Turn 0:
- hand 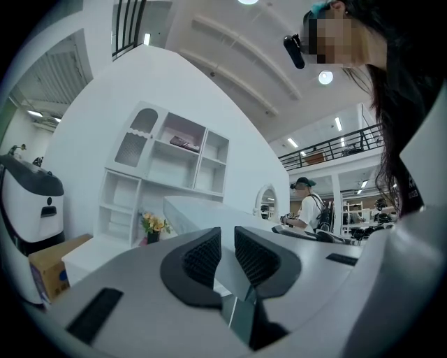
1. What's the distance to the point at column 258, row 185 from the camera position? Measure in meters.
1.69 meters.
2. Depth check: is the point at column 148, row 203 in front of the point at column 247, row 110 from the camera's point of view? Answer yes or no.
Yes.
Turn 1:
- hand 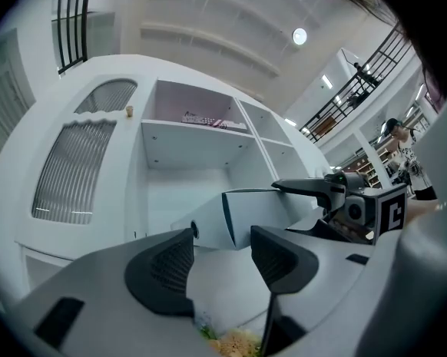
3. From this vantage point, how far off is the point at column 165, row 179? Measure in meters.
0.46 meters.
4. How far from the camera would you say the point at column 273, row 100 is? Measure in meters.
4.78 meters.
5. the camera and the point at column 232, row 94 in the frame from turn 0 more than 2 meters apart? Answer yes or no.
Yes.
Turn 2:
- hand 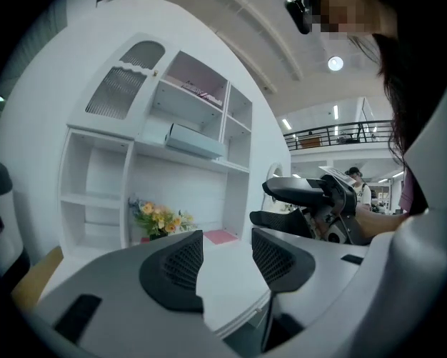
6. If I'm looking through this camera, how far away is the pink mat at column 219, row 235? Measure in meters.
0.77 meters.
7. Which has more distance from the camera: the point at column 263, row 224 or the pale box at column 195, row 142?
The pale box at column 195, row 142.
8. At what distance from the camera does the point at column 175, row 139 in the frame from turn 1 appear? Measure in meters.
0.35 meters.
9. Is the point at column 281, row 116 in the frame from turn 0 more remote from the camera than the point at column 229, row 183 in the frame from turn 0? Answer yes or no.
Yes.
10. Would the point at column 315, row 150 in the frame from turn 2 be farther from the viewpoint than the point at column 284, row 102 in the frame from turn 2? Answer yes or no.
No.
